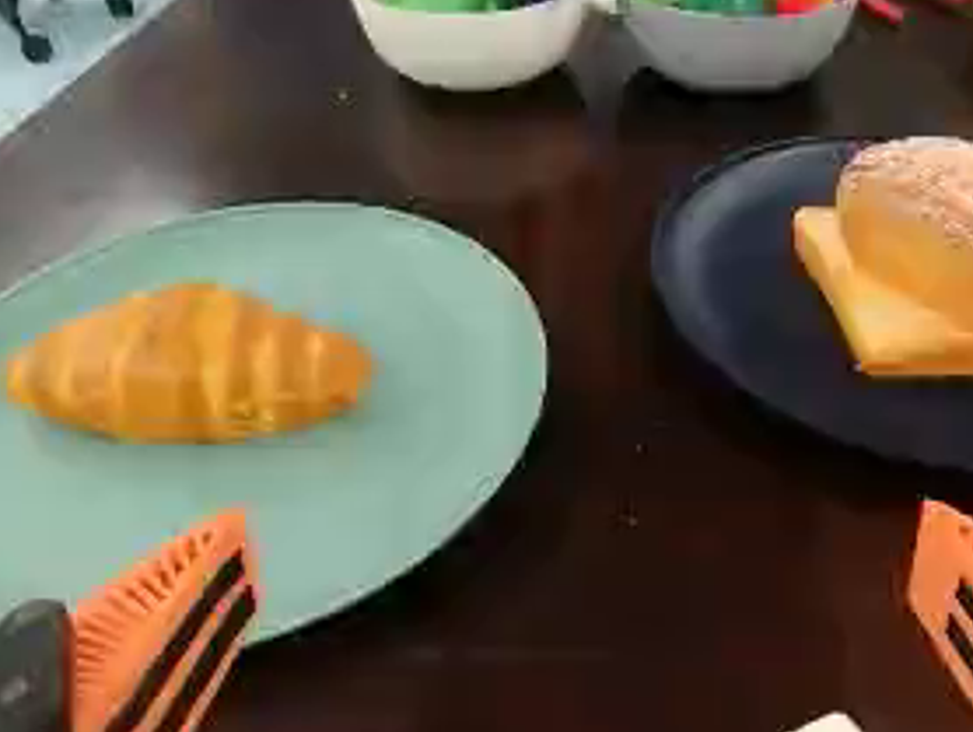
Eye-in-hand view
Suppose someone pokes the croissant so it slides right in the picture; does it go toward the centre or away from the centre of the frame? Answer: toward the centre
When adding a border on one side to centre the croissant, which side gets the border, right or left? Answer: left
